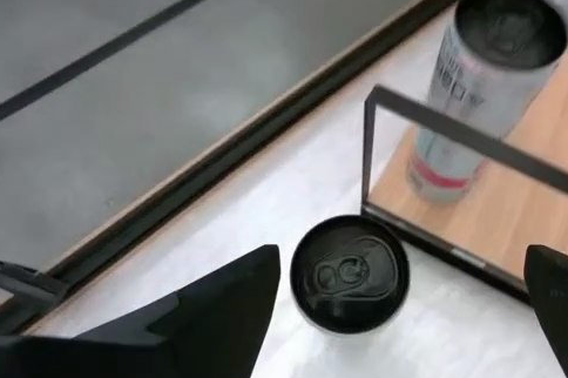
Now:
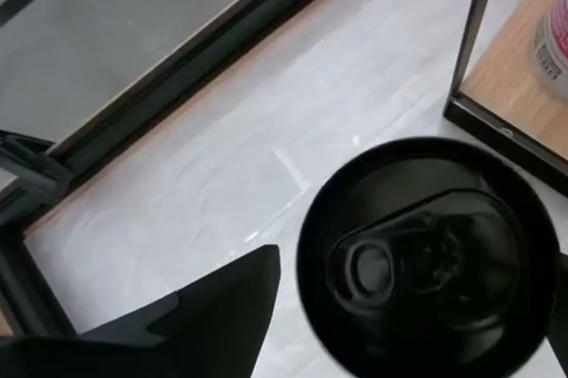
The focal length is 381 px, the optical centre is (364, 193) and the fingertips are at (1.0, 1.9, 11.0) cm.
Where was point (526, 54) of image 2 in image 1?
[404, 176]
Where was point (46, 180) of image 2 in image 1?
[45, 293]
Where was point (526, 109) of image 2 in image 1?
[409, 208]
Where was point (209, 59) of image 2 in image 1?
[191, 189]
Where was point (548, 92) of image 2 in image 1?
[420, 197]
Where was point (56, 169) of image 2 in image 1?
[54, 284]
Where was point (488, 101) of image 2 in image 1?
[387, 205]
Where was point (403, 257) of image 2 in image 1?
[341, 270]
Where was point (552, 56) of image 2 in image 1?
[416, 177]
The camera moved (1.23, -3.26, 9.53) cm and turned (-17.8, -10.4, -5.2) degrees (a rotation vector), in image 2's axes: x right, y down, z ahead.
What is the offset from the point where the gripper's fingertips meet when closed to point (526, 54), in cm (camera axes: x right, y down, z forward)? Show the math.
Match in image 1: (404, 176)
Lens distortion: small
Without the rotation = (404, 176) rotated by (17.8, 10.4, 5.2) degrees = (489, 56)
Disparity in x = 489 − 526 = -37 px
Pixels from centre = 489 − 364 = 125 px
Depth = (focal length × move right − pixels from centre × move ahead) ÷ disparity = (381 × 1.23 − 125 × 9.53) ÷ (-37) = (468.63 − 1191.25) ÷ (-37) = -722.62 ÷ (-37) = 19.5 cm
Right of the camera = (x − centre x) × depth ÷ focal length = (526 − 364) × 19.5 ÷ 381 = 8.3 cm
Down from the camera = (y − centre y) × depth ÷ focal length = (54 − 193) × 19.5 ÷ 381 = -7.1 cm
From the fingertips = (right, down, depth) − fingertips = (8.3, -7.1, 19.5) − (1.0, 1.9, 11.0) = (7.3, -9.0, 8.5) cm
Would the fingertips close on that exact spot? no
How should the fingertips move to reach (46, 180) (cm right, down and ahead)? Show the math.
Match in image 1: (45, 293)
Lens distortion: small
Without the rotation = (45, 293) rotated by (17.8, 10.4, 5.2) degrees = (151, 145)
Disparity in x = 151 − 46 = 105 px
Pixels from centre = 151 − 364 = -213 px
Depth = (focal length × move right − pixels from centre × move ahead) ÷ disparity = (381 × 1.23 − (-213) × 9.53) ÷ 105 = (468.63 − (-2029.89)) ÷ 105 = 2498.52 ÷ 105 = 23.8 cm
Right of the camera ≈ -20.2 cm
Down from the camera ≈ -0.9 cm
From the fingertips = (right, down, depth) − fingertips = (-20.2, -0.9, 23.8) − (1.0, 1.9, 11.0) = (-21.2, -2.8, 12.8) cm
Would the fingertips close on that exact spot? no
